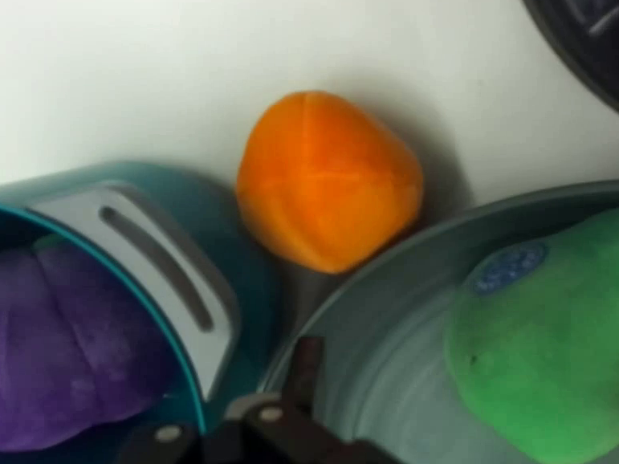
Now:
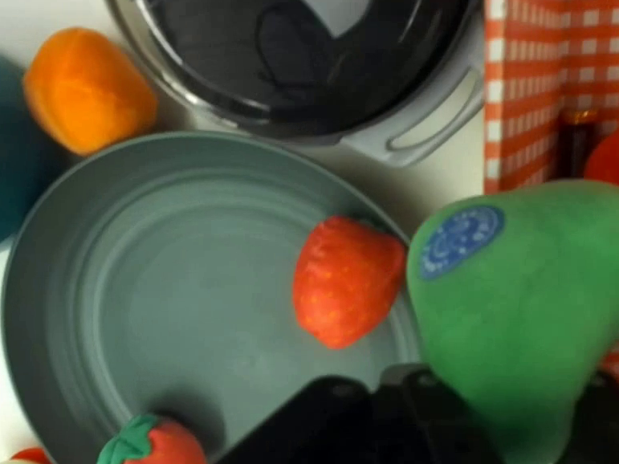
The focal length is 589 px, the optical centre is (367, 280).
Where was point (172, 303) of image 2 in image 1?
[466, 445]
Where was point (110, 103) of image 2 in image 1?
[388, 186]
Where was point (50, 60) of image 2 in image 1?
[278, 149]
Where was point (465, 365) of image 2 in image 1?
moved
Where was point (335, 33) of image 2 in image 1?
out of view
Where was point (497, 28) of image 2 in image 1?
out of view
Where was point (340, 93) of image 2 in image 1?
out of view
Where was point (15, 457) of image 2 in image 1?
out of view
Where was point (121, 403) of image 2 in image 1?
out of view
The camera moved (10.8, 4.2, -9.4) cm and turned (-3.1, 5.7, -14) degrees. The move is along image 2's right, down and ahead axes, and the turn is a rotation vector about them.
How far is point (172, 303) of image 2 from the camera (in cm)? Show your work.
In image 1: (466, 445)
Lens distortion: small
Corrected for the turn = (466, 445) rotated by (3.1, -5.7, 14) degrees = (368, 422)
Disparity in x = 368 - 172 = 196 px
Pixels from centre = 368 - 367 = 1 px
Depth = (focal length * move right - pixels from centre * move ahead) / disparity = (589 * 10.8 - 1 * (-9.4)) / 196 = (6361.2 - (-9.4)) / 196 = 6370.6 / 196 = 32.5 cm
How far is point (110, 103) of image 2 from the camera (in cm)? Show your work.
In image 1: (388, 186)
Lens distortion: small
Corrected for the turn = (388, 186) rotated by (3.1, -5.7, 14) degrees = (356, 154)
Disparity in x = 356 - 110 = 246 px
Pixels from centre = 356 - 367 = -11 px
Depth = (focal length * move right - pixels from centre * move ahead) / disparity = (589 * 10.8 - (-11) * (-9.4)) / 246 = (6361.2 - 103.4) / 246 = 6257.8 / 246 = 25.4 cm
